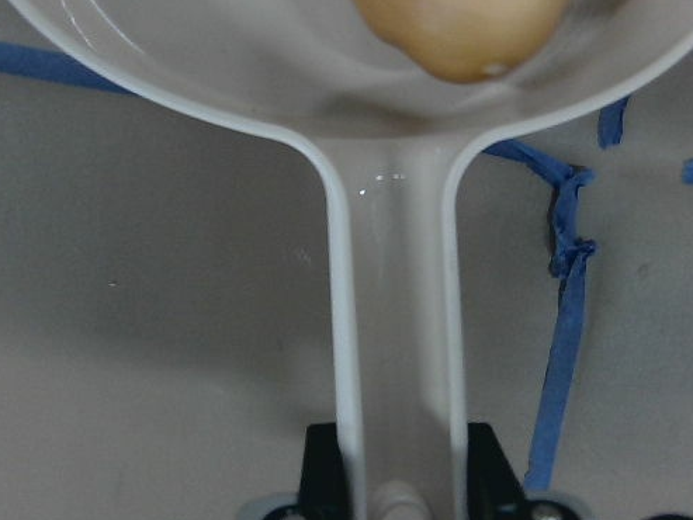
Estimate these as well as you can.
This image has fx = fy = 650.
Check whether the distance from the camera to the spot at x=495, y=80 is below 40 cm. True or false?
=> true
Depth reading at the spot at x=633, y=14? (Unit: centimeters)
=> 19.0
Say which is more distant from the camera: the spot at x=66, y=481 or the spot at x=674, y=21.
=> spot at x=66, y=481
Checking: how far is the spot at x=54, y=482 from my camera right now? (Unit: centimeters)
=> 23.6
